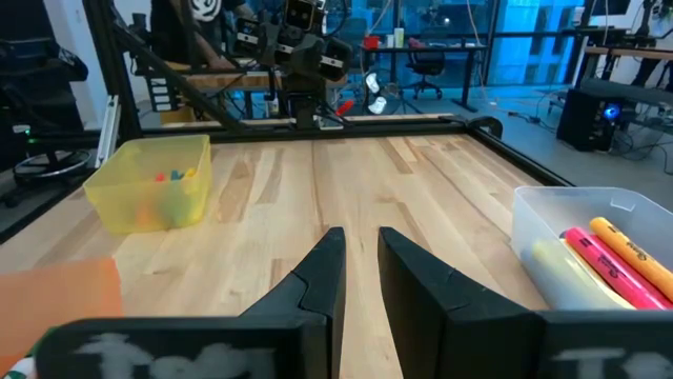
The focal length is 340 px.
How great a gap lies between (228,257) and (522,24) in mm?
5610

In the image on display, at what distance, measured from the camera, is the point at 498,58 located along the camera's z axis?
4.885 m

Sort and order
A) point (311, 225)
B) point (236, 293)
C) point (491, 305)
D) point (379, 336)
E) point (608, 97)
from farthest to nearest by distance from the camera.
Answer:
point (608, 97) → point (311, 225) → point (236, 293) → point (379, 336) → point (491, 305)

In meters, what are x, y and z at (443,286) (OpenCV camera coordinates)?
(0.022, 0.020, 0.068)

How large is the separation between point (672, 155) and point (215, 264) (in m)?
3.845

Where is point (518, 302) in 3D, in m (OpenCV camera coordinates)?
(0.166, 0.104, 0.306)

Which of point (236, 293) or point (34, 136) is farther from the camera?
point (34, 136)

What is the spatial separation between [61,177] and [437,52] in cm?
439.7

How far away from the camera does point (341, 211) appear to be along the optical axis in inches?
18.10

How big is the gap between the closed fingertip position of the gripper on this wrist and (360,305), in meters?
0.216

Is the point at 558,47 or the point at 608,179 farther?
the point at 558,47

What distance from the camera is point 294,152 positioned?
0.671 meters

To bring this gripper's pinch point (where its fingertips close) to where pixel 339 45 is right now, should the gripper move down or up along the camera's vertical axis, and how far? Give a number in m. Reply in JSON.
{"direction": "up", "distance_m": 0.238}

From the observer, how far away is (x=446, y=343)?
0.061 meters

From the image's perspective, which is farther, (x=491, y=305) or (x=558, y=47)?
(x=558, y=47)

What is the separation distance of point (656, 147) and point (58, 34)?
17.533 ft

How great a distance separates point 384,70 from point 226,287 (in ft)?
15.730

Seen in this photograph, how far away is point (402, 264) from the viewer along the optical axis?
3.23 inches

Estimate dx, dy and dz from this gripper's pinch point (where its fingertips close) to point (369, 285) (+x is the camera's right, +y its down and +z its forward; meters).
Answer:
(0.023, 0.076, 0.219)

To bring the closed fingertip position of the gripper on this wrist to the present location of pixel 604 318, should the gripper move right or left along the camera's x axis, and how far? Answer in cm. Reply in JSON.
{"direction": "right", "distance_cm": 1.8}

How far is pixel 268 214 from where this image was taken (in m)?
0.453

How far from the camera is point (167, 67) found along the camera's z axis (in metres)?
0.659

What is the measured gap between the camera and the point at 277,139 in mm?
732

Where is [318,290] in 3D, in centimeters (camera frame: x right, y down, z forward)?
(-0.3, 2.0, 6.6)

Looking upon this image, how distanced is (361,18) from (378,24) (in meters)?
0.237

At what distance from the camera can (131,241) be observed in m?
0.398

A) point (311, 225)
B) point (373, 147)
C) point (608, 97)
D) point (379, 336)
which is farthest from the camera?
point (608, 97)
